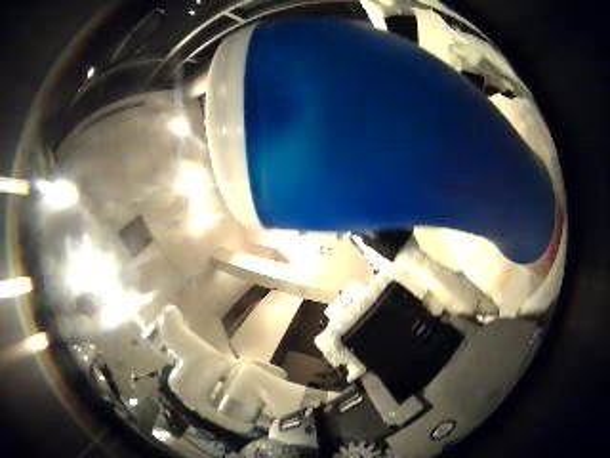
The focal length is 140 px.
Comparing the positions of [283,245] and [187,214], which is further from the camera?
[283,245]

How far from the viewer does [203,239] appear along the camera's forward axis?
2770 mm

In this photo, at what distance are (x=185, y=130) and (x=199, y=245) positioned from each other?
2339 millimetres

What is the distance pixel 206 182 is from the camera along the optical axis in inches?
103.08

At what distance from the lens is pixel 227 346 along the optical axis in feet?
10.180

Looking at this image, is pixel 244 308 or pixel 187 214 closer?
pixel 187 214

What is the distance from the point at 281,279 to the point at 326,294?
3.072 ft

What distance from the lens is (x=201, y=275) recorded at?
277.7 centimetres

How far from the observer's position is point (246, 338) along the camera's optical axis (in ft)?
9.368

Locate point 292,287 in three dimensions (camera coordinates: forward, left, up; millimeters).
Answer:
(2749, 254, -1235)

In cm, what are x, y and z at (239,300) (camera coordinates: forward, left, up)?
(393.2, 204.3, -233.1)

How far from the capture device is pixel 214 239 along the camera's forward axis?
306.3 cm

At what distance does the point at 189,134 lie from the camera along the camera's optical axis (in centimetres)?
195.5

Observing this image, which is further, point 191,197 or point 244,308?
point 244,308

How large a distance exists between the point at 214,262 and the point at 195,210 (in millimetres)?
1401

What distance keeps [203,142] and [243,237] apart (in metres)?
2.613

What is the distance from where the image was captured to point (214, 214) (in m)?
2.958

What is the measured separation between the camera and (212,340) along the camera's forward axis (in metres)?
2.792

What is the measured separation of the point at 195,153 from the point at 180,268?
90.11 inches

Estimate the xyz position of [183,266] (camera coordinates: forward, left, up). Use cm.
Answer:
(235.5, 249.0, -84.3)

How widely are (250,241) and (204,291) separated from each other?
177.6cm
